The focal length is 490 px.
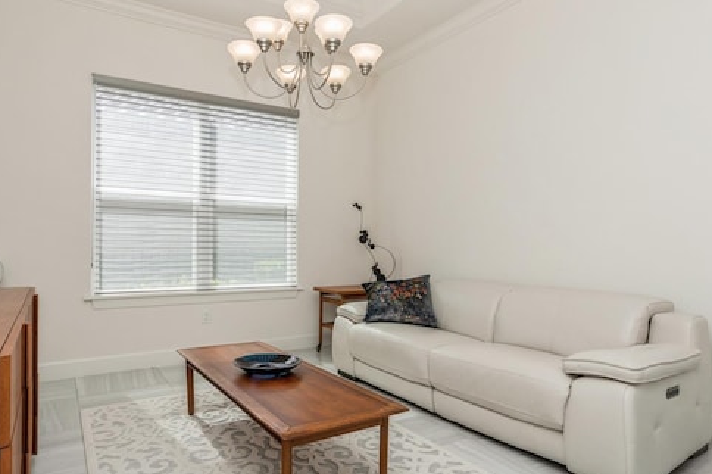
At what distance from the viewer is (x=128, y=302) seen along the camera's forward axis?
3.85m

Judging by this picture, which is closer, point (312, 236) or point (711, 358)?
point (711, 358)

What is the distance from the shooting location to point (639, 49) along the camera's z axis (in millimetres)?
3100

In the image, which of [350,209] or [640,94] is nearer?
[640,94]

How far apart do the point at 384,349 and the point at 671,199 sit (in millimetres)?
1943

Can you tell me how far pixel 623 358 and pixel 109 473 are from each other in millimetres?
2375

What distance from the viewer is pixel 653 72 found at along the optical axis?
3041 mm

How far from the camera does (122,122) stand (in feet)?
12.7

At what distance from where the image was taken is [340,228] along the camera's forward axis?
16.6 ft

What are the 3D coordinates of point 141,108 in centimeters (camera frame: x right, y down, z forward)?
(-179, -107, 394)

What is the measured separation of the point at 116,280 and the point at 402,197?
2.73m

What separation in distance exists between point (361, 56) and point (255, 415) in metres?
2.08

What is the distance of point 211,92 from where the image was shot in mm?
4242

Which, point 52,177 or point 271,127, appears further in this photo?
point 271,127

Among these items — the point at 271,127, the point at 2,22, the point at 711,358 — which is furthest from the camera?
the point at 271,127

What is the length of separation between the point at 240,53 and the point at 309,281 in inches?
98.6

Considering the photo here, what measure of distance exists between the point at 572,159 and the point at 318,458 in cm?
254

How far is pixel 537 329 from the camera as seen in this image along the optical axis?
3.15 meters

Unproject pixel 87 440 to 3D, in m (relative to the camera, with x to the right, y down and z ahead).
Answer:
(-1.45, 1.10, 2.55)

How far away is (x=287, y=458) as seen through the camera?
1.84m

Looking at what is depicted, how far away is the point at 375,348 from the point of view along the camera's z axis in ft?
11.4

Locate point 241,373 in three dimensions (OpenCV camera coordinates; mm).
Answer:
(-605, 716, 2550)

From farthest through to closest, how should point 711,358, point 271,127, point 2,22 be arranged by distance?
point 271,127 > point 2,22 > point 711,358
